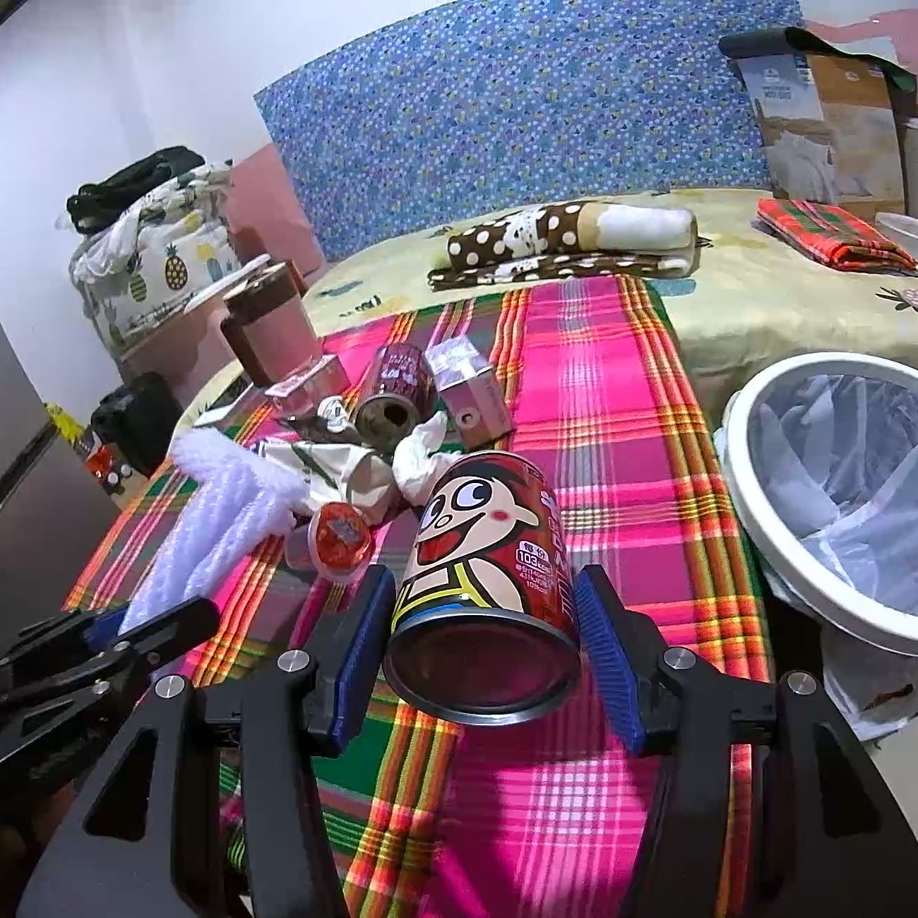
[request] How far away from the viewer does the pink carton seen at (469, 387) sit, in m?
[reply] around 0.257 m
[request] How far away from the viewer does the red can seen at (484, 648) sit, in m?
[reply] around 0.096 m
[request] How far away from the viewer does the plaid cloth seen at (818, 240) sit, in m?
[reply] around 0.519 m
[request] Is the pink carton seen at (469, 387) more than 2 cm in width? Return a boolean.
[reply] true
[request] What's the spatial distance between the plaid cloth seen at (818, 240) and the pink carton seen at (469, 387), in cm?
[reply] around 76.0 cm
